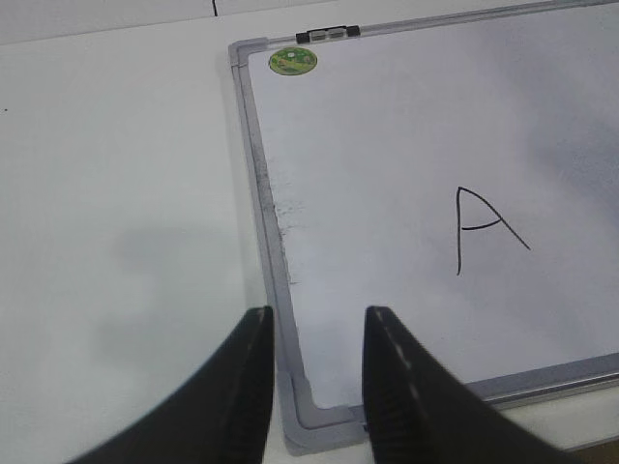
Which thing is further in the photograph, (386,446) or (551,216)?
(551,216)

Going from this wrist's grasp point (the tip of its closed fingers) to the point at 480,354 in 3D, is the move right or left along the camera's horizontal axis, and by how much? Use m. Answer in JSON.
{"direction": "right", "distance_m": 0.111}

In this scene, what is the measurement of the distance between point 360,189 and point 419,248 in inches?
3.01

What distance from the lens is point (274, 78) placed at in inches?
20.52

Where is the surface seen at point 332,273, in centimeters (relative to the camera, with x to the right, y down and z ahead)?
(1.7, 4.3, 36.3)

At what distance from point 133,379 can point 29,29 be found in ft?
1.625

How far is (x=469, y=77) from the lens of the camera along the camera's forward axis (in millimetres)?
509

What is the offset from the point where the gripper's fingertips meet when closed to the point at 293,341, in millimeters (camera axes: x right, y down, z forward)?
(-14, 51, 209)

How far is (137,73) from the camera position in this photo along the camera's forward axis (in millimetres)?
539

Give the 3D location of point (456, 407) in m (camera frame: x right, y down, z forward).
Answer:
(0.023, 0.030, 0.075)

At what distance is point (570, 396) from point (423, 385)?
0.925 feet

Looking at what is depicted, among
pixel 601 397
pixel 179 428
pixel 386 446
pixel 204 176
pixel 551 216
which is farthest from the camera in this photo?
pixel 204 176

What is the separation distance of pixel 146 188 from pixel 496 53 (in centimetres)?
40.3

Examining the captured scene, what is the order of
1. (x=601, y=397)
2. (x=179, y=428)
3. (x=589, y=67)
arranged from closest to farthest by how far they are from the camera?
(x=179, y=428) → (x=601, y=397) → (x=589, y=67)

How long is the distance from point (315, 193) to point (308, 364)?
153mm

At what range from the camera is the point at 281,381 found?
0.311 metres

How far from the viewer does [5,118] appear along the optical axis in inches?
19.54

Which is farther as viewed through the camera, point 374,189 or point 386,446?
point 374,189

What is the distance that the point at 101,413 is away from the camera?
12.08 inches

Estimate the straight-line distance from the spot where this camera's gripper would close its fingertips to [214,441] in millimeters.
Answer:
57

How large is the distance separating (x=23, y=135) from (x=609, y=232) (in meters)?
0.539

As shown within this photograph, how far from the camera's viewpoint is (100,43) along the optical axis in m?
0.580

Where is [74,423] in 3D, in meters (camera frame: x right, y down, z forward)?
(-0.148, 0.131, 0.303)

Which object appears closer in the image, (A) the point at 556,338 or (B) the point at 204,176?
(A) the point at 556,338

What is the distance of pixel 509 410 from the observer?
0.993ft

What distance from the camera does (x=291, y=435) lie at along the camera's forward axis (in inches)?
11.39

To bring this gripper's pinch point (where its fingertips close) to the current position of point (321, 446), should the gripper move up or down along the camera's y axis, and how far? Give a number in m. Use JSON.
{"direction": "down", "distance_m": 0.102}
